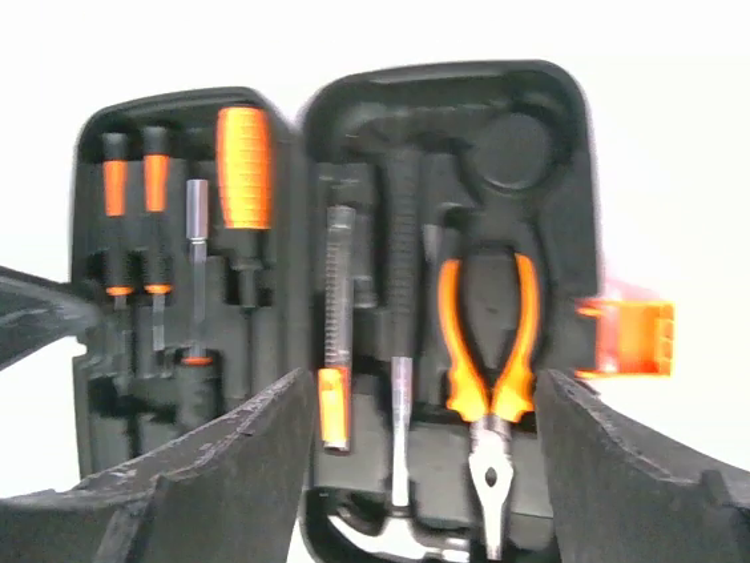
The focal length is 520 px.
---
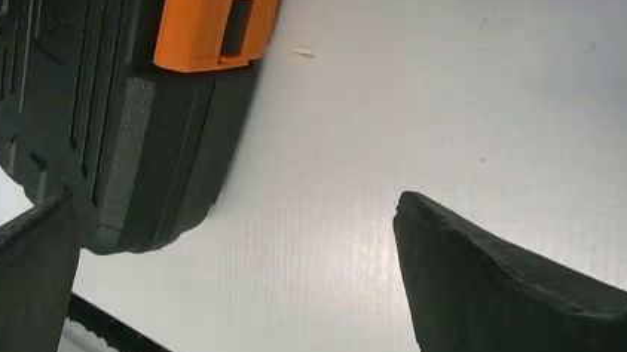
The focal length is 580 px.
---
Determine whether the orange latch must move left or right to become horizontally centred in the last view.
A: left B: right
B

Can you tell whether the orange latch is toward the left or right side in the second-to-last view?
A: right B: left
A

